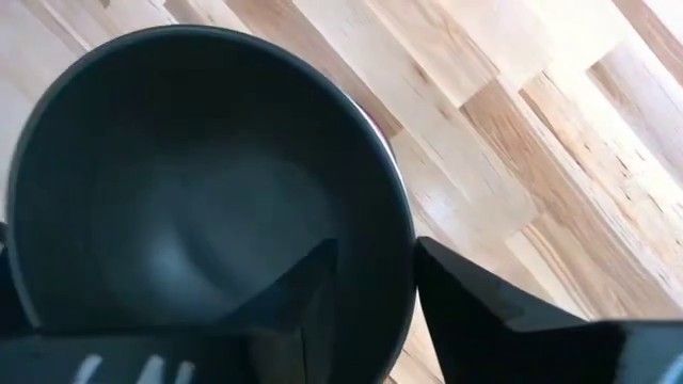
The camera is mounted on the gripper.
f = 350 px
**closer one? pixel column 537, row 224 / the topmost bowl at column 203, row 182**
The topmost bowl at column 203, row 182

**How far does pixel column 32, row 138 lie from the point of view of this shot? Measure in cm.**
Approx. 11.7 cm

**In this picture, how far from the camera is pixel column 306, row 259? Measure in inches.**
Approx. 3.4 in

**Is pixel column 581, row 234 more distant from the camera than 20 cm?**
Yes

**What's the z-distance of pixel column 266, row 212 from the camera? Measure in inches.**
Approx. 6.2 in

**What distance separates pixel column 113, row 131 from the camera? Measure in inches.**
Approx. 5.3 in

